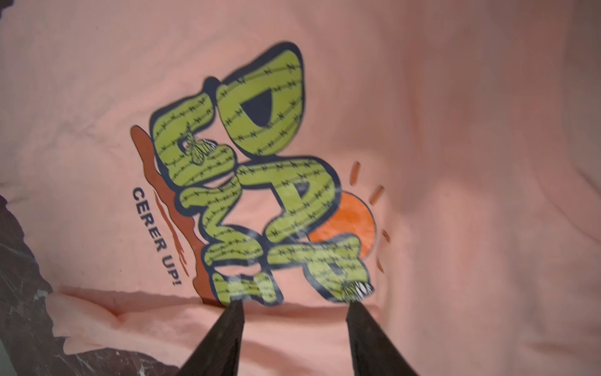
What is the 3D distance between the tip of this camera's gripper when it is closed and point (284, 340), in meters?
0.14

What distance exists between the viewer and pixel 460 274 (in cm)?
14.5

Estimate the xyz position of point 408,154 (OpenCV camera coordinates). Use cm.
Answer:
(7.5, -2.1, 13.9)

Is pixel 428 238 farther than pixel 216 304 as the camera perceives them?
No

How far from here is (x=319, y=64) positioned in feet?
0.47

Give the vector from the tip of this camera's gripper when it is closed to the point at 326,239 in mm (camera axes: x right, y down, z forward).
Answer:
(27, -13, 74)

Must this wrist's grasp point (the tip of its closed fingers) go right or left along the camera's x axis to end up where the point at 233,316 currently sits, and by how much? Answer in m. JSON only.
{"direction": "left", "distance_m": 0.022}

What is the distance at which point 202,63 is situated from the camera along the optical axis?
6.60 inches

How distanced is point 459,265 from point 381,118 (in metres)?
0.11

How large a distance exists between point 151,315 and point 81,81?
0.25 meters

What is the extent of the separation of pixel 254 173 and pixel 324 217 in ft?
0.22

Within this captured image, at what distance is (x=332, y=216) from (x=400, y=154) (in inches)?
2.45

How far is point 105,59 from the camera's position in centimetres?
19.6

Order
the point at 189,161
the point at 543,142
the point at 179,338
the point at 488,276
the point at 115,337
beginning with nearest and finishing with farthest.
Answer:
the point at 543,142 < the point at 488,276 < the point at 189,161 < the point at 179,338 < the point at 115,337

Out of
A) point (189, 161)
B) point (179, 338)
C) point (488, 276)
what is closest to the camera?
point (488, 276)

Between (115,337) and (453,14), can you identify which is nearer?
(453,14)

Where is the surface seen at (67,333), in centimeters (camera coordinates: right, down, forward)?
(-34.1, 20.3, 31.8)

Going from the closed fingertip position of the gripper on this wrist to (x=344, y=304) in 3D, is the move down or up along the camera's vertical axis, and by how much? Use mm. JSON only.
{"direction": "down", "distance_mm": 39}

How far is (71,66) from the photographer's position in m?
0.21

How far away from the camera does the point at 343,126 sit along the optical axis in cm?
14.7

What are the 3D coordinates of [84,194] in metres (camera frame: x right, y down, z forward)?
(-0.244, 0.005, 0.247)

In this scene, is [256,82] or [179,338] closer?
[256,82]

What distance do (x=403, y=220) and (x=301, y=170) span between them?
0.263ft

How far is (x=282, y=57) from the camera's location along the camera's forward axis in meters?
0.15

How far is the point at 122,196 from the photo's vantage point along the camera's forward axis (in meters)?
0.23

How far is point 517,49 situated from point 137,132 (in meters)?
0.28

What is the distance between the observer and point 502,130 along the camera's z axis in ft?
0.40
